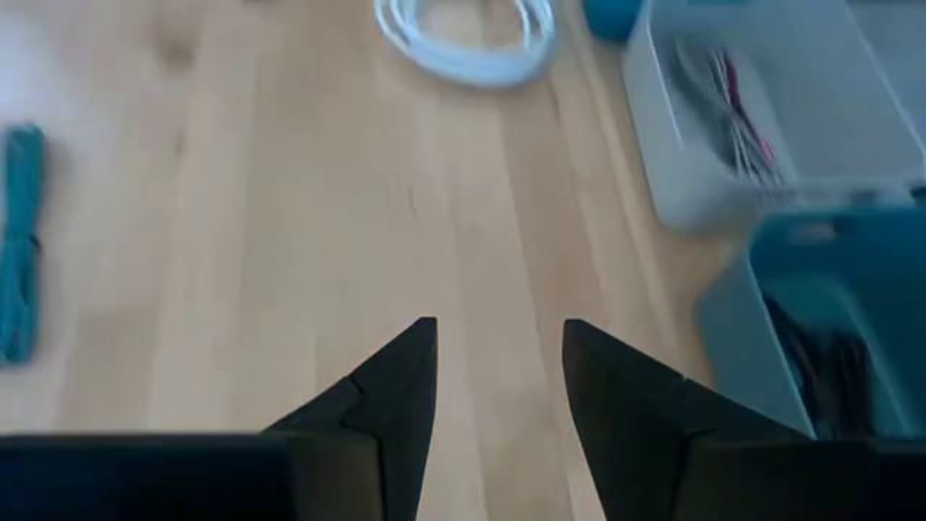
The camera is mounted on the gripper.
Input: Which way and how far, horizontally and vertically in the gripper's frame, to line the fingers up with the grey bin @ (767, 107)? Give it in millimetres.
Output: The gripper should go 247 millimetres to the right and 36 millimetres up.
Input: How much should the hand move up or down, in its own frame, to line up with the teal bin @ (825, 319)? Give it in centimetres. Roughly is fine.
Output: Move the gripper 9 centimetres down.
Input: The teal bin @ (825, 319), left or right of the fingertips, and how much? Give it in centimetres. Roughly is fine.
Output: Maybe 23 centimetres to the right.
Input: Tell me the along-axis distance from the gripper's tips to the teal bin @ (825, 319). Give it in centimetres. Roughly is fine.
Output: Looks like 18 centimetres.
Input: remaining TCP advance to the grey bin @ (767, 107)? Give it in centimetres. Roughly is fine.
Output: Close to 32 centimetres.
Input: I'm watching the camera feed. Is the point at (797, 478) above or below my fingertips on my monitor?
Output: In the image, the point at (797, 478) is below the fingertips.
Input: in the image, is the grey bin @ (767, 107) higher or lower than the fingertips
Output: In the image, the grey bin @ (767, 107) appears higher than the fingertips.
